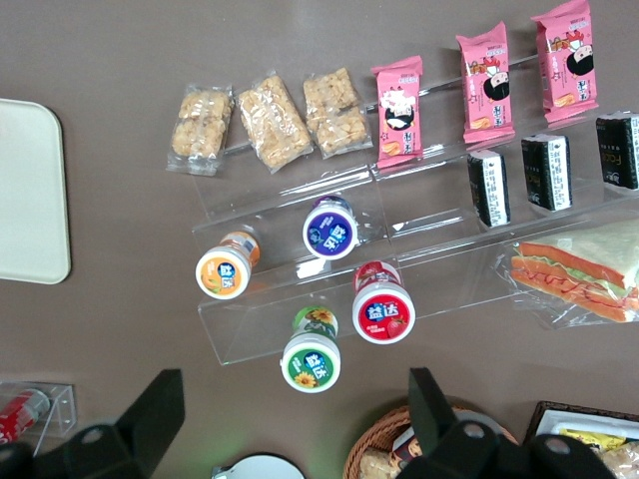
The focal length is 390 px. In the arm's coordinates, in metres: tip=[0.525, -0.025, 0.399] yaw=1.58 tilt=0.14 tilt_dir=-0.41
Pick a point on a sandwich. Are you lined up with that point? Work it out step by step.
Sandwich: pixel (584, 266)
Where the gripper would land: (328, 232)
Error right in the picture ≈ 0.222 m
Error up in the picture ≈ -0.020 m
Picture right, in the arm's axes = (cos(yaw), sin(yaw)) = (cos(1.58), sin(1.58)) = (-0.009, 1.000)
Picture up, in the arm's axes = (-sin(yaw), cos(yaw)) = (-1.000, -0.009)
Move = error right × picture right + error up × picture up = 0.222 × (-0.009, 1.000) + (-0.020) × (-1.000, -0.009) = (0.018, 0.222) m
Goal = tip + move = (0.525, -0.025) + (0.018, 0.222) = (0.543, 0.197) m
Distance to move = √(0.018² + 0.222²) = 0.223 m
Lined up (within 0.02 m)? 0.223 ≥ 0.02, so no
